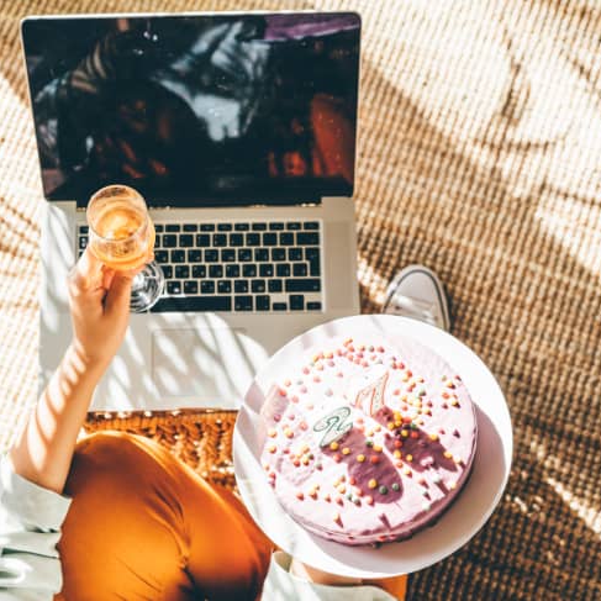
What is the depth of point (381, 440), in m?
0.914
